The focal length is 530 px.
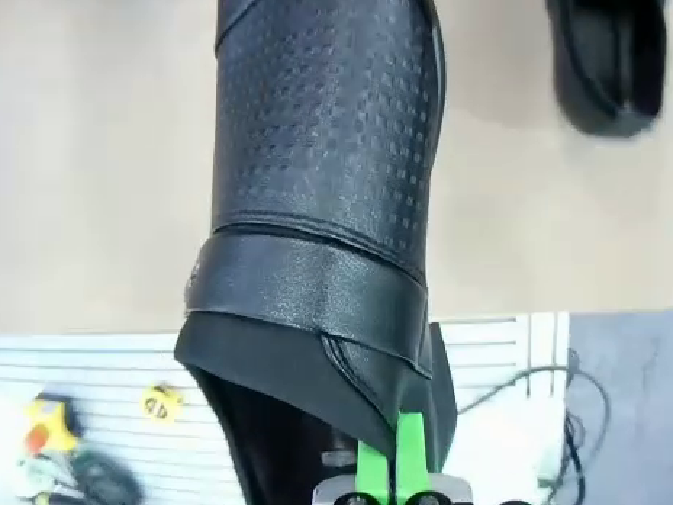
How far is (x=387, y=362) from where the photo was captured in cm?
11.7

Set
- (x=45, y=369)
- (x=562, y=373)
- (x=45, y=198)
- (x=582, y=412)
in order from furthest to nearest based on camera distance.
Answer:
1. (x=582, y=412)
2. (x=45, y=369)
3. (x=562, y=373)
4. (x=45, y=198)

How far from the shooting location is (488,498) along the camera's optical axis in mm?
560

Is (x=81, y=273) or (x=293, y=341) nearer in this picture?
(x=293, y=341)

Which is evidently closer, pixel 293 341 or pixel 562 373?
pixel 293 341

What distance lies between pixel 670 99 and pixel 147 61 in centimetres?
41.7

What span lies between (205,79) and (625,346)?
4.557ft

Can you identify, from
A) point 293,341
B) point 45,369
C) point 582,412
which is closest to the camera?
point 293,341

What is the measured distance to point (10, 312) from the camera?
21.63 inches

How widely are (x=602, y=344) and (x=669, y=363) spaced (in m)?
0.241

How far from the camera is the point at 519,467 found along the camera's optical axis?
576 millimetres

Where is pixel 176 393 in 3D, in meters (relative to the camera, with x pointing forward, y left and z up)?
(0.717, 0.233, -0.198)

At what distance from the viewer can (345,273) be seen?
4.57 inches

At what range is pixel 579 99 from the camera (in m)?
0.284

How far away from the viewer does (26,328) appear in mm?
554

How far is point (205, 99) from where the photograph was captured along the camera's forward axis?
0.410 metres

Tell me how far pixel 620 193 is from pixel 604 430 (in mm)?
1345

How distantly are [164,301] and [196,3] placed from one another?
273 mm

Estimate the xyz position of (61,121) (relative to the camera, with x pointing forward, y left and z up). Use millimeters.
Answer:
(443, 259, 126)

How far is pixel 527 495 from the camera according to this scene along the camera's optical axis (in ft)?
1.854

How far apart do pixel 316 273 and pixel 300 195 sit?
0.020 metres

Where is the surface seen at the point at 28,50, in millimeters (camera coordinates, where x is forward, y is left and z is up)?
(421, 297, 197)
